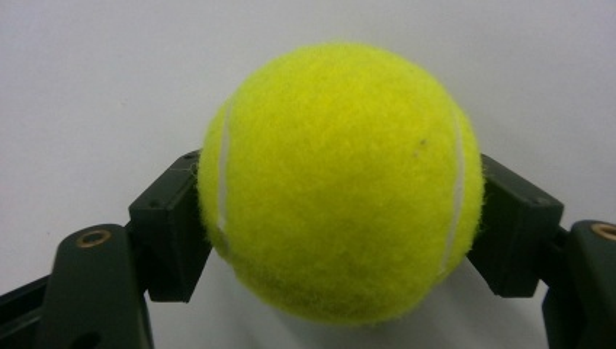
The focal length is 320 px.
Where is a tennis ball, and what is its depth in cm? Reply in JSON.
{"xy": [340, 182], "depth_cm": 5.9}
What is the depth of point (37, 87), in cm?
15.6
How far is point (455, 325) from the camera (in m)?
0.100
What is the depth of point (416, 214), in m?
0.061
